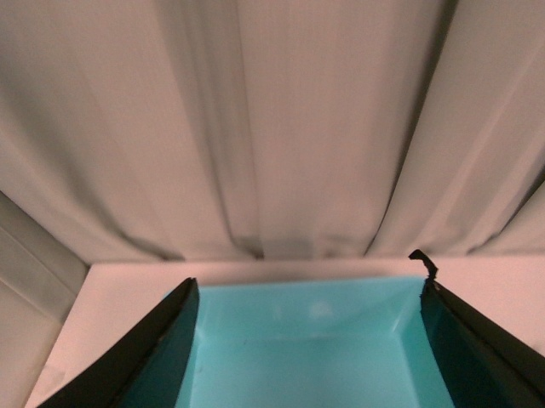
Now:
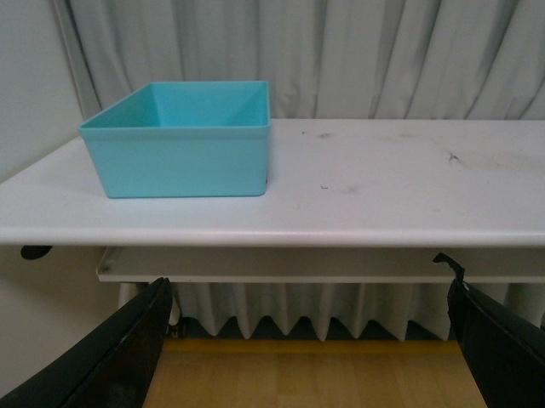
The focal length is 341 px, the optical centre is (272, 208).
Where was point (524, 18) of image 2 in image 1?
out of view
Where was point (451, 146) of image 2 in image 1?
out of view
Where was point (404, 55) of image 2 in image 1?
out of view
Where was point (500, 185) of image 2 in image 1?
out of view
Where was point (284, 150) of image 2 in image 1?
hidden
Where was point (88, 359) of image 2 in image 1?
on the gripper
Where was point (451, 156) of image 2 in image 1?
out of view
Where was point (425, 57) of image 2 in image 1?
out of view
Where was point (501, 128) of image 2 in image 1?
out of view
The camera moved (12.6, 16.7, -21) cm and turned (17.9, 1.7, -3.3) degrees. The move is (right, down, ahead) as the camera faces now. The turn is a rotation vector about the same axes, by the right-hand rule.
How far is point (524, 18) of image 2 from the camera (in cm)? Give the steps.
In image 1: out of view, so can't triangulate
Depth by eye ≈ 63.6 cm
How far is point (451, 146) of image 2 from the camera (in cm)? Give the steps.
In image 1: out of view, so can't triangulate
Depth by eye ≈ 64.3 cm
